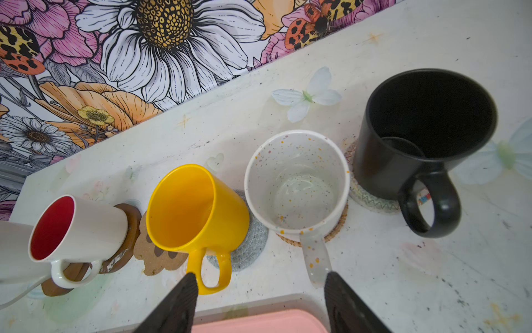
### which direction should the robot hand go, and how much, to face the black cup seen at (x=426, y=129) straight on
Just 174 millimeters to the right and 41 millimeters up.

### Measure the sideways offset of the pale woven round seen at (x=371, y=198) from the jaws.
Roughly 135 millimeters to the right for the pale woven round seen at (x=371, y=198).

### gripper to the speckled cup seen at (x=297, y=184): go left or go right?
Confirmed: right.

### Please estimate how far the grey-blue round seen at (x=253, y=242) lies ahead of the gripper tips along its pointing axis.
About 123 millimeters.

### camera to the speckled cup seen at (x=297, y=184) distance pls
Somewhere near 248 millimeters.

